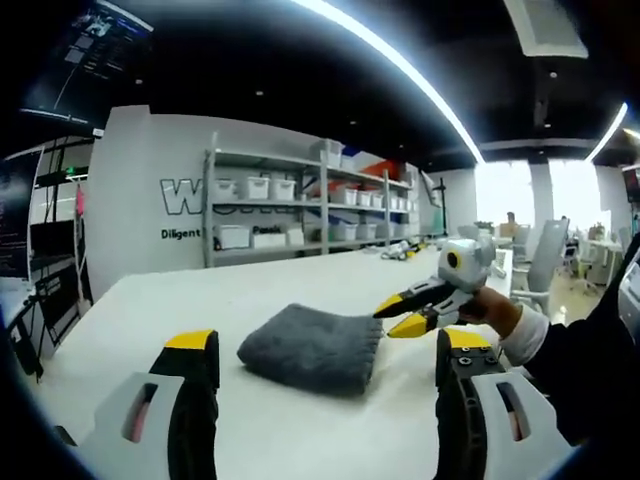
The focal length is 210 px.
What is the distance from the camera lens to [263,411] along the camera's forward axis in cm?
18.1

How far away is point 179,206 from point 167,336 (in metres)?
2.62

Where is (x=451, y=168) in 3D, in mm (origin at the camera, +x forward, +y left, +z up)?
(5039, -3659, 2030)

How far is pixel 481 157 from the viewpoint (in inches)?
150.73

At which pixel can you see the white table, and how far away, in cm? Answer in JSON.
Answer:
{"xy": [150, 300], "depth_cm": 47.7}

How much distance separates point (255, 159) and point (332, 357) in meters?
2.72

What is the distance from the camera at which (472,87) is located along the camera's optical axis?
1912mm

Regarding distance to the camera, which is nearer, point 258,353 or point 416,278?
point 258,353

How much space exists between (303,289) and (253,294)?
0.17m

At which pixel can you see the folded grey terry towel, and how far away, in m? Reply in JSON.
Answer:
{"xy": [312, 347], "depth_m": 0.274}

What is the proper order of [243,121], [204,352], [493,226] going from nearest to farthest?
[204,352]
[243,121]
[493,226]

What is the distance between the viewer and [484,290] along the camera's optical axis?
0.24 m

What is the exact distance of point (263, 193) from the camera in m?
2.38

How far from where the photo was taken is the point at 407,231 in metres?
4.74

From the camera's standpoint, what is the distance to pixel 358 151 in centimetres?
446.3

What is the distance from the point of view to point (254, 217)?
302.4cm

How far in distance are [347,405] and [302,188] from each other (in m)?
3.45

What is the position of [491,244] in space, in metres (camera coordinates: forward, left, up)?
(0.230, -0.237, -0.007)

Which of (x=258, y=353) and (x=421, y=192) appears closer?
(x=258, y=353)
